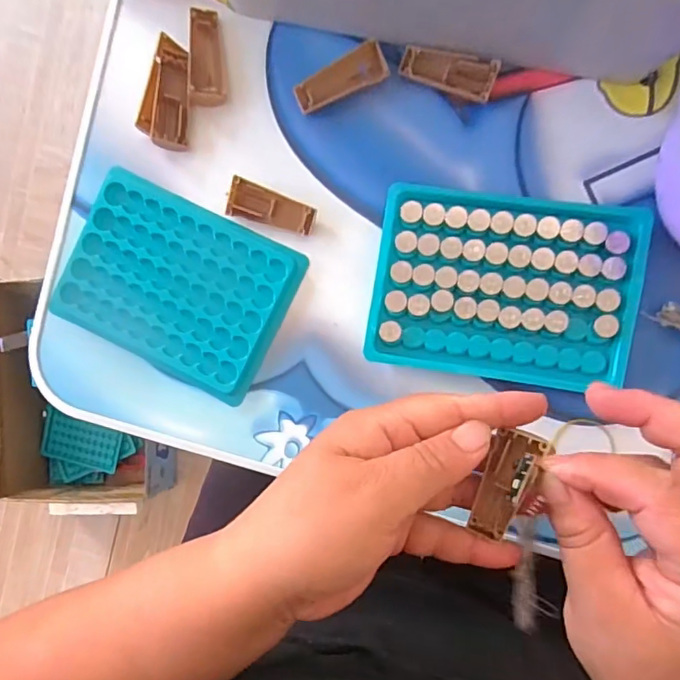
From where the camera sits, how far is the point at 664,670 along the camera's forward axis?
19.0 centimetres

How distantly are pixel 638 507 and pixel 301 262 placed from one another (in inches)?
7.88

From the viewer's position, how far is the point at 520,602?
262 mm

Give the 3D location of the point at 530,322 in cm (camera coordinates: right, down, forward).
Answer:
(9.6, -0.7, 28.9)

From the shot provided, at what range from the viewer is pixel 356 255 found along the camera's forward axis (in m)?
0.31

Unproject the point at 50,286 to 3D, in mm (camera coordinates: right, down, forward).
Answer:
(-172, -31, 309)

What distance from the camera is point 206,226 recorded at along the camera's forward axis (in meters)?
0.31

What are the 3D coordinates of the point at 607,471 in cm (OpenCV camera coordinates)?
(9.7, 4.9, 20.0)

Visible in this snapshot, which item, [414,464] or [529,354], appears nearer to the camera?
[414,464]

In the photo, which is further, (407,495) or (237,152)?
(237,152)

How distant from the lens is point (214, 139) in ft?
1.05

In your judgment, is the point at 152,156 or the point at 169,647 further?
the point at 152,156

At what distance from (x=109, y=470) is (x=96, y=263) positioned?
580 millimetres

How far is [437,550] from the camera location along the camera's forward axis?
237 mm

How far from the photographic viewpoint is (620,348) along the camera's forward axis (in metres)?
0.29

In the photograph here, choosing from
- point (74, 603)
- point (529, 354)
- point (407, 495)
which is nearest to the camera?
point (407, 495)

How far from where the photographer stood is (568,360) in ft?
0.96

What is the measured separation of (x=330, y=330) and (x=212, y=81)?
156 mm

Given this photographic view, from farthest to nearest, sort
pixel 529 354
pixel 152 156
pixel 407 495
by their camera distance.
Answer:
pixel 152 156, pixel 529 354, pixel 407 495

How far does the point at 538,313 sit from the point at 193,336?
0.18 metres

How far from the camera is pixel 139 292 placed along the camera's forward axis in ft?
1.00

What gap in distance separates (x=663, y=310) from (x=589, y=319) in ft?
0.12

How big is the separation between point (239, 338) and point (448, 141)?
0.16 m
